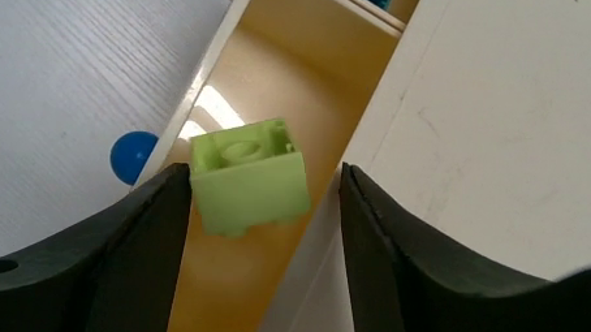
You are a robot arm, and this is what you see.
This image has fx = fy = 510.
Query: Does a push to the right in the image carry the blue knob at x=133, y=154 away from or toward the pale yellow-green lego at x=249, y=176?
Result: toward
Query: If the blue knob at x=133, y=154 were knocked directly away from the pale yellow-green lego at x=249, y=176, would it slide toward the left or right edge of the picture?
Result: left
